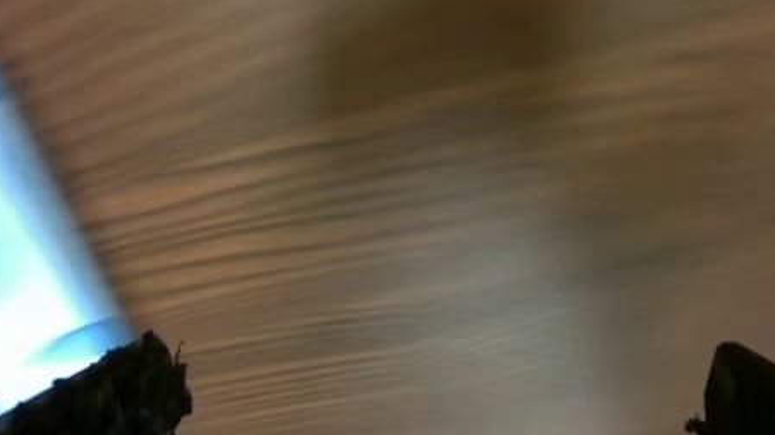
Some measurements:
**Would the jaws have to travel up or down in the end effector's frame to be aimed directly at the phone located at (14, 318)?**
It's down in the gripper's frame.

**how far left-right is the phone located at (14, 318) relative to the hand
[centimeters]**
From here, 16.0 cm left.

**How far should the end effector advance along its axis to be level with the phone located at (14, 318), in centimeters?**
Around 8.7 cm forward.

